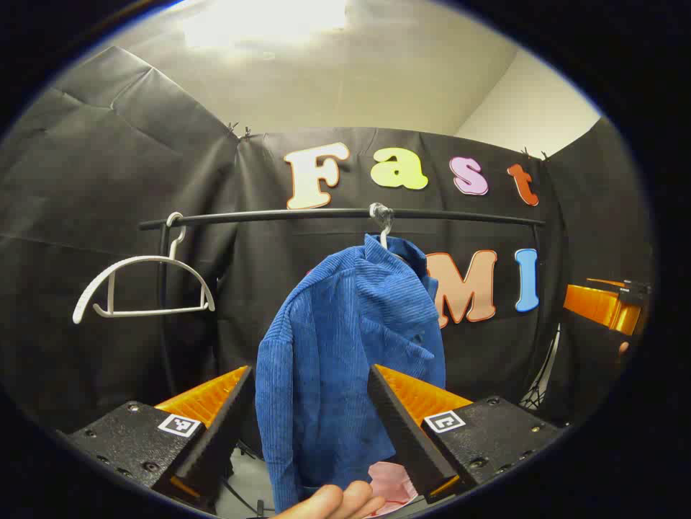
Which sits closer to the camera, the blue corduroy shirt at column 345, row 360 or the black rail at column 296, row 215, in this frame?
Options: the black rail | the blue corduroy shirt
the blue corduroy shirt
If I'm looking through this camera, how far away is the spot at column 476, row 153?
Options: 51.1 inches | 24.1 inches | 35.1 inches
35.1 inches
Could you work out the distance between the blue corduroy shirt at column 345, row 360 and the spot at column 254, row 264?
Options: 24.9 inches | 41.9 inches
24.9 inches
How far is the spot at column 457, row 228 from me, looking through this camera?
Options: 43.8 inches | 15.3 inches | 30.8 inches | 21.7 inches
30.8 inches
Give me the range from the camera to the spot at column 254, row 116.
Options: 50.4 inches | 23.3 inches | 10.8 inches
50.4 inches
